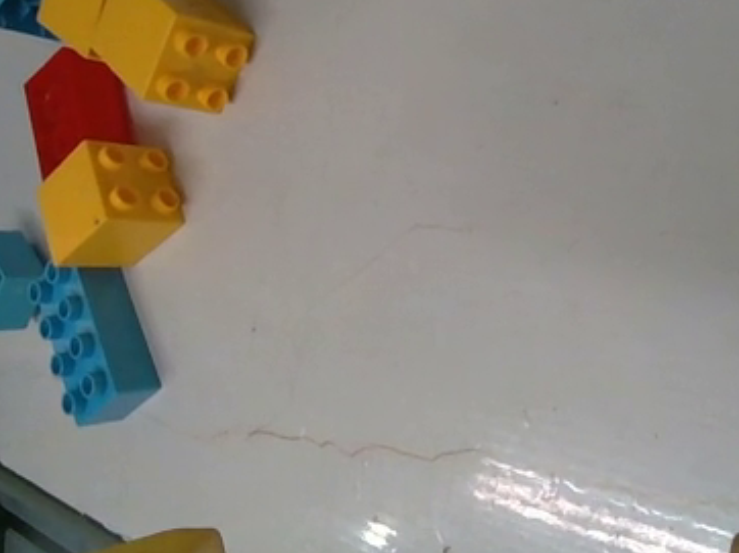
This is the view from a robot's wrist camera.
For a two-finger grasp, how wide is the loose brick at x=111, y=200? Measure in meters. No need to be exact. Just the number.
0.05
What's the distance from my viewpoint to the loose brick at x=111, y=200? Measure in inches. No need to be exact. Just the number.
11
